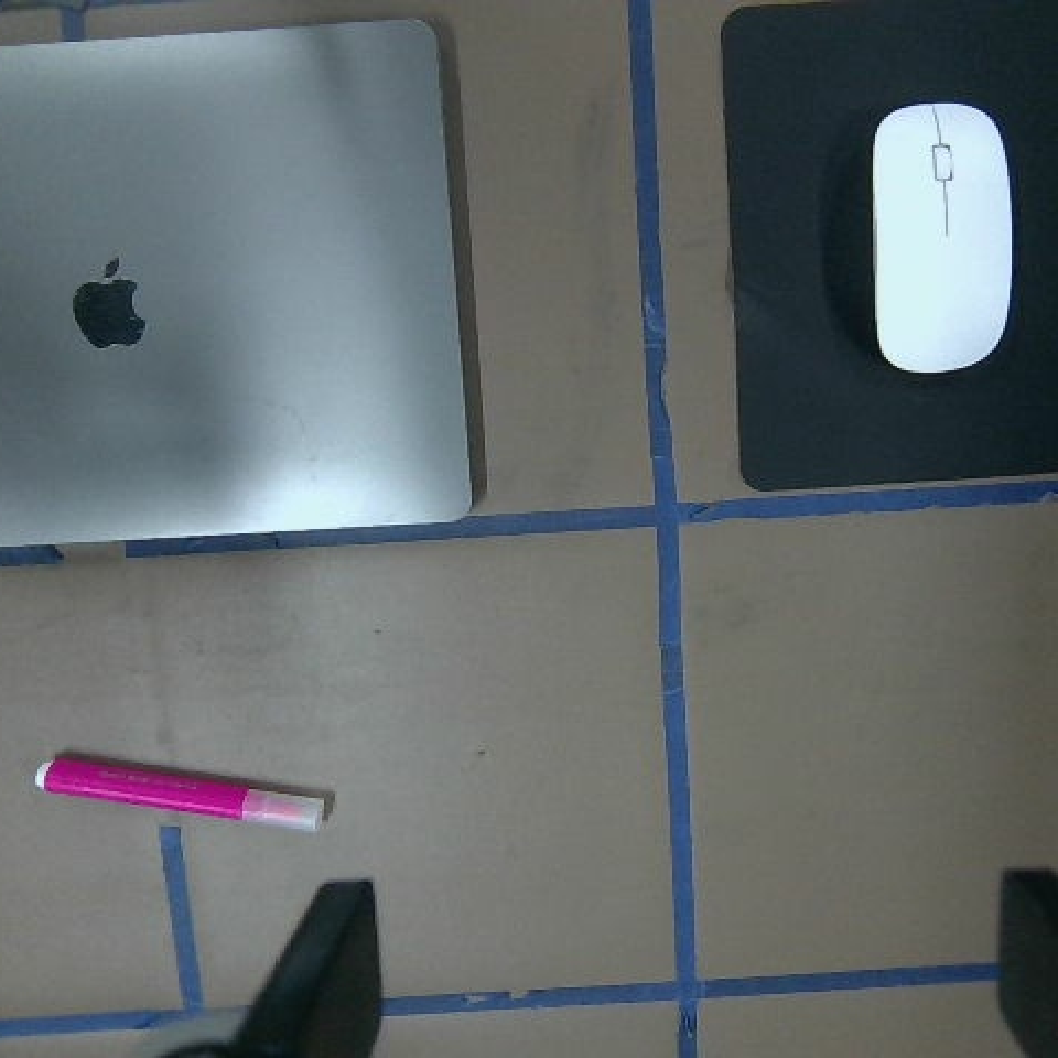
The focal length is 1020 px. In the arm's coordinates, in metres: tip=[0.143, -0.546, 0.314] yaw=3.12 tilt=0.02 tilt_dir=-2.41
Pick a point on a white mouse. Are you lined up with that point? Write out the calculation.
White mouse: at (942, 214)
Where the gripper would land: (629, 594)
Gap right in the image ≈ 0.132 m
Gap up in the image ≈ 0.162 m
Image right, in the arm's axes = (cos(yaw), sin(yaw)) = (cos(3.12), sin(3.12)) = (-1.000, 0.022)
Image up, in the arm's axes = (-sin(yaw), cos(yaw)) = (-0.022, -1.000)
Move = gap right * image right + gap up * image up = 0.132 * (-1.000, 0.022) + 0.162 * (-0.022, -1.000) = (-0.136, -0.159) m
New position = tip + move = (0.143, -0.546) + (-0.136, -0.159) = (0.007, -0.705) m
Length of the move = sqrt((-0.136)^2 + (-0.159)^2) = 0.209 m
Lined up (within 0.02 m)? 0.209 >= 0.02, so no
